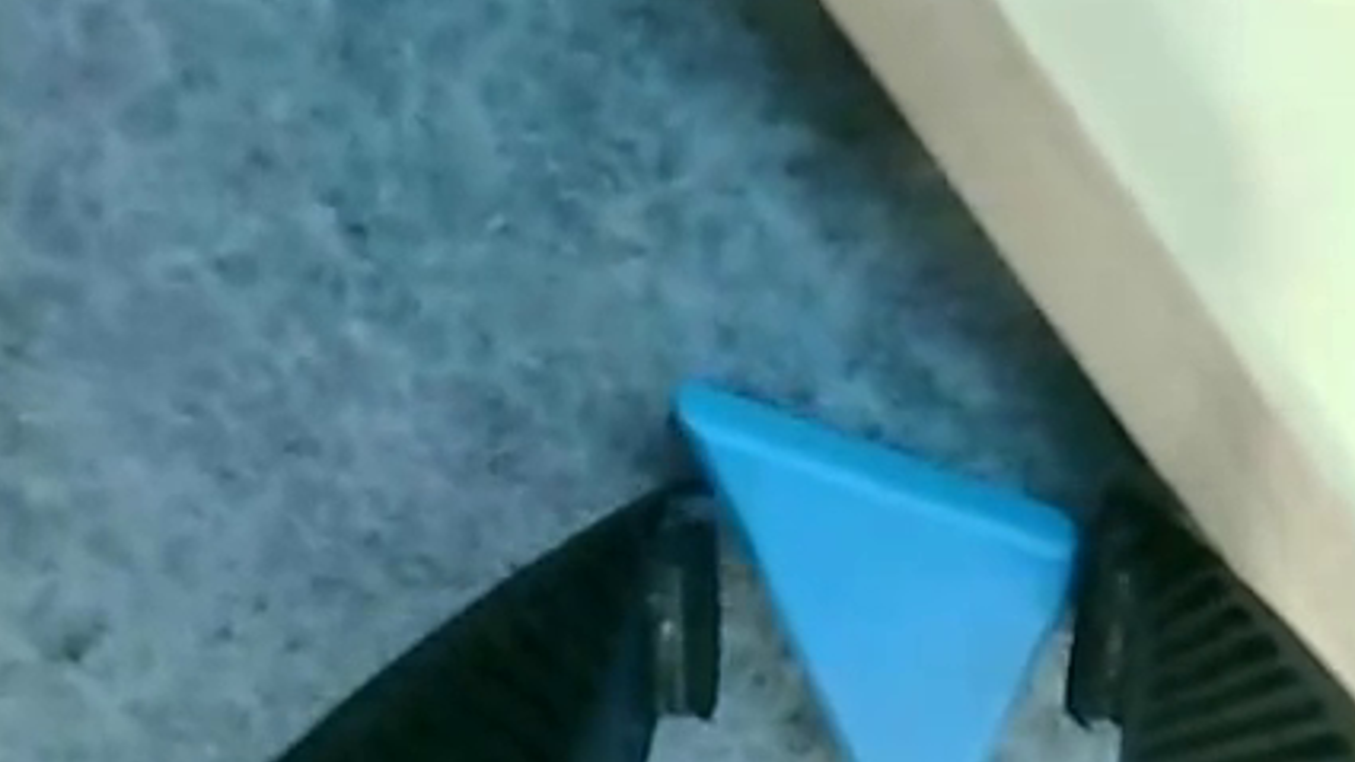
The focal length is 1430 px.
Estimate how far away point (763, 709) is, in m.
0.125
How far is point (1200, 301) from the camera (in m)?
0.111
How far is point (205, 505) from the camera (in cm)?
12.1
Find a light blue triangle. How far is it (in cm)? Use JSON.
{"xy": [884, 594], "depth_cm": 11.4}
